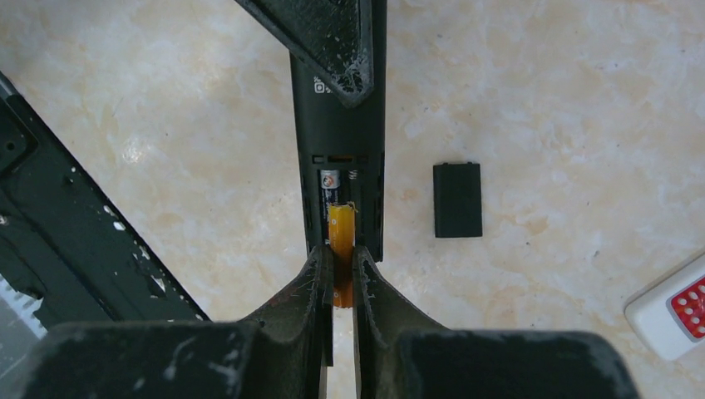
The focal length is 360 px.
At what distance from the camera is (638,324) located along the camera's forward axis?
11.79 inches

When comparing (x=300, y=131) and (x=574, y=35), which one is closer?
(x=300, y=131)

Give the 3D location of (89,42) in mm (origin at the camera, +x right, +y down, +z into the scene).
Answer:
(-227, -137, 306)

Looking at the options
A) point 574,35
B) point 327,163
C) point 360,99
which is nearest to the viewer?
point 360,99

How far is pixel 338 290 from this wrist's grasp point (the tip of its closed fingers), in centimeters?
1.6

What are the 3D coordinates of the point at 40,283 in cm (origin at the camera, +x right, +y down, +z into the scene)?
(-27.7, 7.3, 31.5)

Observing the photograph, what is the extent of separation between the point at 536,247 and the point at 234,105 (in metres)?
0.287

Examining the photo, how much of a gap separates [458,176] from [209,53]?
0.235 m

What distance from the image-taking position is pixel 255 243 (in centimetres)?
31.6

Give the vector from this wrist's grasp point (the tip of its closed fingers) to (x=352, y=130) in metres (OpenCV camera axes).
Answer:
(0.004, -0.051, 0.005)

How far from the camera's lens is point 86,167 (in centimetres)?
31.4

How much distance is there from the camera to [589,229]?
0.307 m

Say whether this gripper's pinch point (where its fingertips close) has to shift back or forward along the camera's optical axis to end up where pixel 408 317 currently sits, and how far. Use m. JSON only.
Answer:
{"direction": "back", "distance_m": 0.072}

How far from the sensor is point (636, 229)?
0.306 meters

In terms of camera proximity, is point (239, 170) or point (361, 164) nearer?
point (361, 164)

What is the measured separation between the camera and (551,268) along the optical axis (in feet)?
1.017

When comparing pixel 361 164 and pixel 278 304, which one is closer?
pixel 278 304

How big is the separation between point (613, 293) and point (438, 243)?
15.9 cm

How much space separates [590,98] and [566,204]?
0.091 metres

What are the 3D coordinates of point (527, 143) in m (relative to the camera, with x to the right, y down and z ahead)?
(0.148, -0.050, 0.303)

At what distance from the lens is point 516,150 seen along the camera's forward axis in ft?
0.996

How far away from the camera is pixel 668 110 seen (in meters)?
0.298

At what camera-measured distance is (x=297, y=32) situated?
12.8 cm

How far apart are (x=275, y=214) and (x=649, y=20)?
13.81 inches

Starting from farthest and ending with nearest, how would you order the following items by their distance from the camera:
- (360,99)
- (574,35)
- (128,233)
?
(128,233) > (574,35) > (360,99)

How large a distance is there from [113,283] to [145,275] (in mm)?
30

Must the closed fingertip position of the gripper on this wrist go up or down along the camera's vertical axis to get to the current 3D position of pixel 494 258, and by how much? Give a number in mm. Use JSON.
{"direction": "down", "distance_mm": 29}
